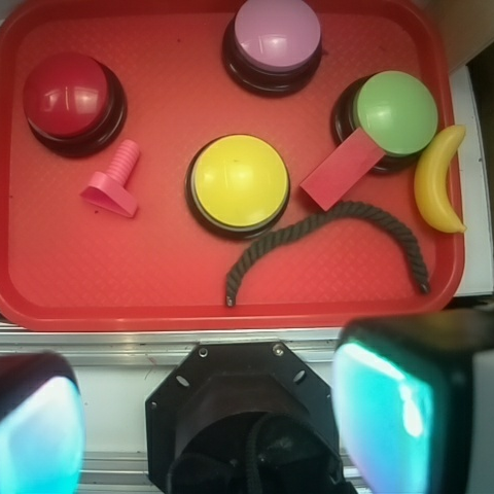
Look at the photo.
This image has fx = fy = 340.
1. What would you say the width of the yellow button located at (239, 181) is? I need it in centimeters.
about 8.1 centimeters
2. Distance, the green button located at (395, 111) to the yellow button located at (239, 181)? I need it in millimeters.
about 142 millimeters
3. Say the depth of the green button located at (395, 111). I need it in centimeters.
about 26.9 centimeters
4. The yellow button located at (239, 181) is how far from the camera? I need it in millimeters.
about 267 millimeters
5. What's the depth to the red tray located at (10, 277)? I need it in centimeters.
about 29.6 centimeters
